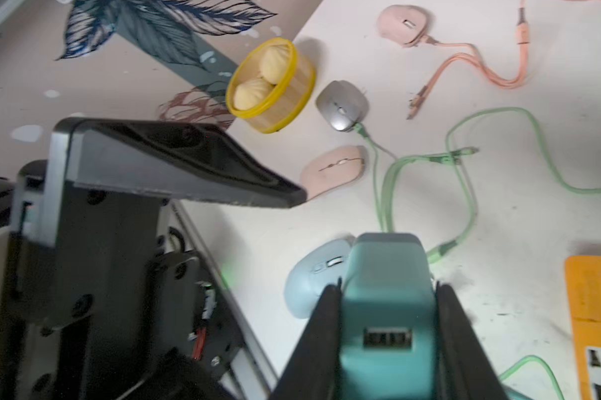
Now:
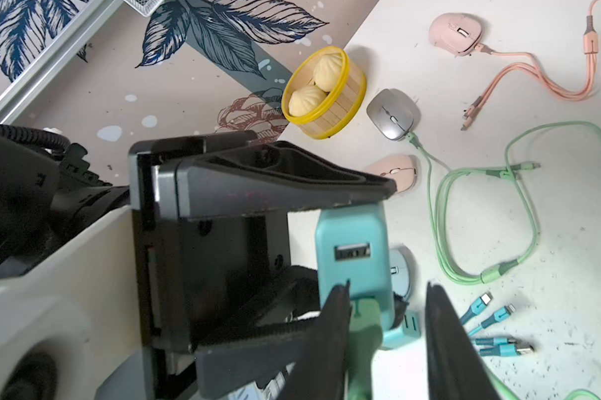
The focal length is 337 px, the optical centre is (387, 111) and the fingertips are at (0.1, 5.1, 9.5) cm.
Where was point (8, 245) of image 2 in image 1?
out of view
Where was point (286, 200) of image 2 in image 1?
[183, 186]
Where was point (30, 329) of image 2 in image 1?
out of view
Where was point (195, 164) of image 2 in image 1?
[95, 127]
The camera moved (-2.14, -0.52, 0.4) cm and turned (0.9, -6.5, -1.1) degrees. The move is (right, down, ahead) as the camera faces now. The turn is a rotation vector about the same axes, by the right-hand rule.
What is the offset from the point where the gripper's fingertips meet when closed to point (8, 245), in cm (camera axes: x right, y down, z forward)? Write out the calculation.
Match in image 1: out of view, so can't triangulate
Depth by eye ≈ 13.9 cm
Right of the camera ≈ -15.7 cm
Down from the camera ≈ 5.2 cm
Offset = (right, down, depth) − fingertips = (-15.7, 5.2, 13.9) − (0.1, 5.1, 9.5) = (-15.8, 0.1, 4.4) cm
Would the fingertips close on that exact spot? no
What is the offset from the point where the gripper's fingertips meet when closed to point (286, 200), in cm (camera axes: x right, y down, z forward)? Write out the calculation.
Match in image 1: (183, 186)
Lens distortion: small
Corrected for the turn = (183, 186) rotated by (-0.9, 6.5, 1.1) degrees = (230, 184)
Shift in x = 230 − 286 = -56 px
Pixels from centre = 230 − 387 = -157 px
Depth = (focal length × move right − pixels from centre × move ahead) ÷ shift = (337 × (-2.14) − (-157) × 0.4) ÷ (-56) = (-721.18 − (-62.8)) ÷ (-56) = -658.38 ÷ (-56) = 11.8 cm
Right of the camera ≈ -3.6 cm
Down from the camera ≈ 2.9 cm
Offset = (right, down, depth) − fingertips = (-3.6, 2.9, 11.8) − (0.1, 5.1, 9.5) = (-3.7, -2.2, 2.3) cm
Would the fingertips close on that exact spot? no
